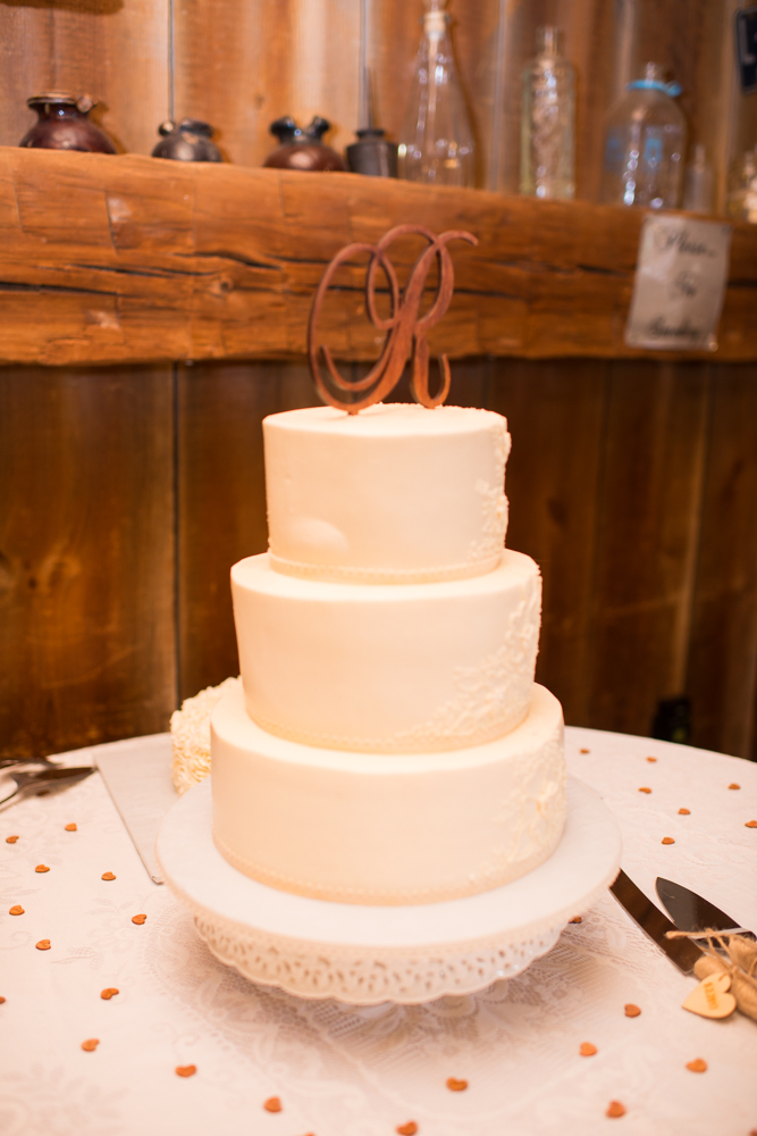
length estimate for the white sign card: 6 in.
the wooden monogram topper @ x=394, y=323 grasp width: 4 in.
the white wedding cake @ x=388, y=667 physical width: 8 in.
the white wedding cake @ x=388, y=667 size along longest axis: 13 in.
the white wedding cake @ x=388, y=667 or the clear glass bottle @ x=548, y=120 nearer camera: The white wedding cake.
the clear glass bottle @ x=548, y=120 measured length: 7 in.
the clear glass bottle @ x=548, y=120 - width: 2 in.
